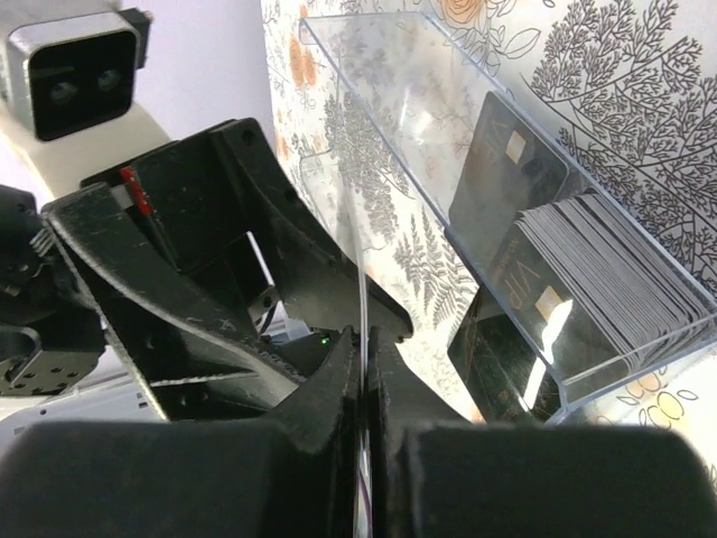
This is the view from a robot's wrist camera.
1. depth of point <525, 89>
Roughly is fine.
0.19 m
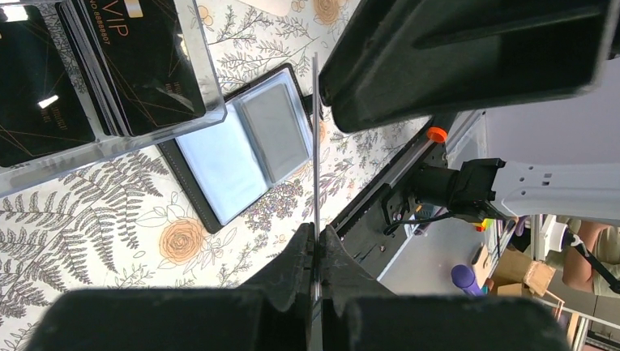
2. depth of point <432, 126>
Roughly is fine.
0.59 m
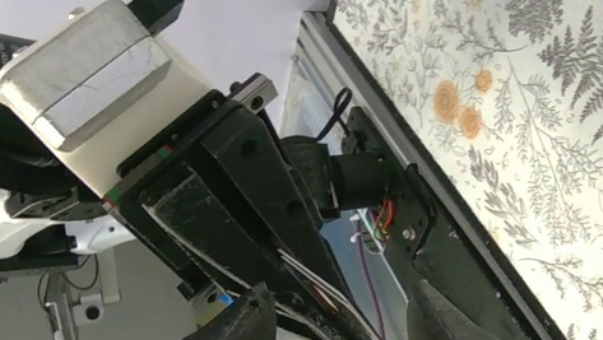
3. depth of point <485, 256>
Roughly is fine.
0.48 m
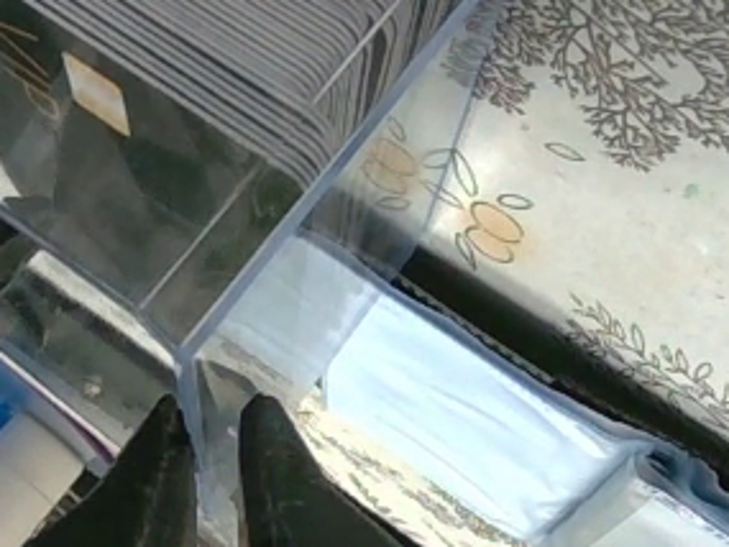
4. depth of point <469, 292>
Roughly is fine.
0.21 m
